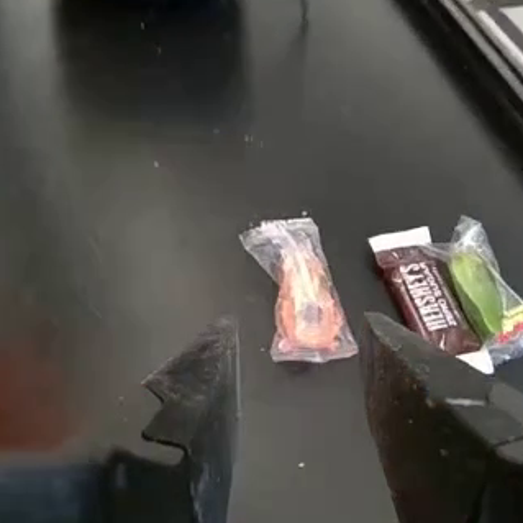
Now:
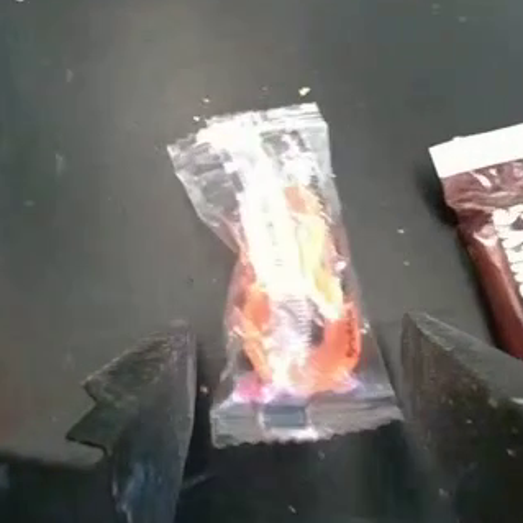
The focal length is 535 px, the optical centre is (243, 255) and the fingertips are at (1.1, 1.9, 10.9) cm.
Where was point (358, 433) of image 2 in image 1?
[341, 359]
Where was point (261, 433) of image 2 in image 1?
[295, 357]
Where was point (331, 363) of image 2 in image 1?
[327, 333]
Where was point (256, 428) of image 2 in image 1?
[292, 356]
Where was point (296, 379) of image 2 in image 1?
[310, 339]
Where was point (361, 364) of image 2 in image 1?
[341, 334]
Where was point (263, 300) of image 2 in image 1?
[292, 305]
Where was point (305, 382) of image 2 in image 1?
[314, 340]
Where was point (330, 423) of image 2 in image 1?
[327, 356]
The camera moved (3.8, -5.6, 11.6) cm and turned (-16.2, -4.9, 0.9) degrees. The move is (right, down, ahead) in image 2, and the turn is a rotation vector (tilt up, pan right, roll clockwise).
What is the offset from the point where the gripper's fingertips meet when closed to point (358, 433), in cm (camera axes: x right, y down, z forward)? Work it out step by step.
Same point in image 1: (341, 359)
Lens distortion: small
With the camera's turn undone = (341, 359) rotated by (16.2, 4.9, -0.9) degrees = (388, 205)
Parallax in y = 205 - 433 = -228 px
Pixels from centre = 205 - 255 = -50 px
Depth = (focal length × move down - pixels from centre × move ahead) / parallax = (535 × (-5.6) - (-50) × 11.6) / (-228) = (-2996 - (-580)) / (-228) = -2416 / (-228) = 10.6 cm
Right of the camera = (x - centre x) × depth / focal length = (358 - 243) × 10.6 / 535 = 2.3 cm
Down from the camera = (y - centre y) × depth / focal length = (433 - 255) × 10.6 / 535 = 3.5 cm
From the fingertips = (right, down, depth) - fingertips = (2.3, 3.5, 10.6) - (1.1, 1.9, 10.9) = (1.2, 1.6, -0.3) cm
Would closing now pinch that exact spot? maybe
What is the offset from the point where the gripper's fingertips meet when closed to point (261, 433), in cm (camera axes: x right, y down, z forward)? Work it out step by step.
Same point in image 1: (295, 357)
Lens distortion: small
With the camera's turn undone = (295, 357) rotated by (16.2, 4.9, -0.9) degrees = (341, 203)
Parallax in y = 203 - 433 = -230 px
Pixels from centre = 203 - 255 = -52 px
Depth = (focal length × move down - pixels from centre × move ahead) / parallax = (535 × (-5.6) - (-52) × 11.6) / (-230) = (-2996 - (-603.2)) / (-230) = -2392.8 / (-230) = 10.4 cm
Right of the camera = (x - centre x) × depth / focal length = (261 - 243) × 10.4 / 535 = 0.3 cm
Down from the camera = (y - centre y) × depth / focal length = (433 - 255) × 10.4 / 535 = 3.5 cm
From the fingertips = (right, down, depth) - fingertips = (0.3, 3.5, 10.4) - (1.1, 1.9, 10.9) = (-0.8, 1.6, -0.5) cm
Would closing now pinch that exact spot? maybe
